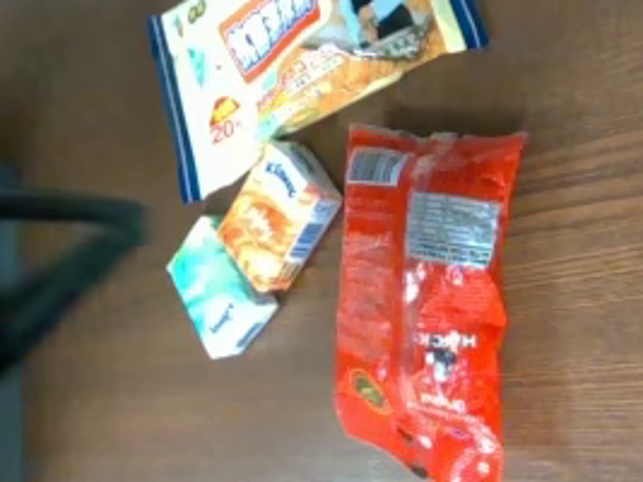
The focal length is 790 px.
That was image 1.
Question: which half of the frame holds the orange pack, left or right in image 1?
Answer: Right

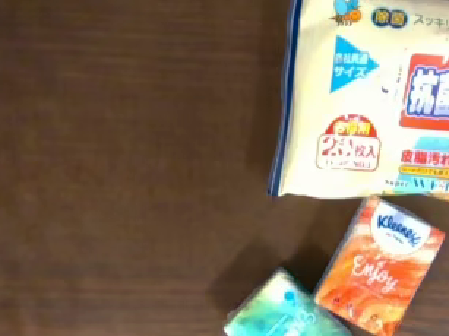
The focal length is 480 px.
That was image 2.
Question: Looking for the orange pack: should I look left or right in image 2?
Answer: Right

